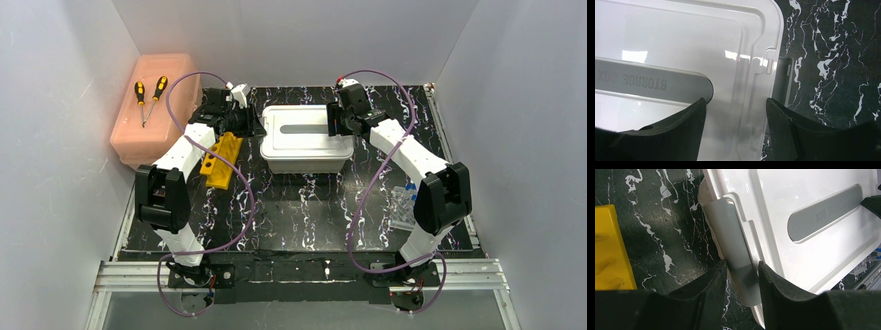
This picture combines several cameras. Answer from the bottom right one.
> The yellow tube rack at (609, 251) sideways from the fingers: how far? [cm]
left: 17.3 cm
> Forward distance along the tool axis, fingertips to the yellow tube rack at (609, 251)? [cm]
4.0 cm
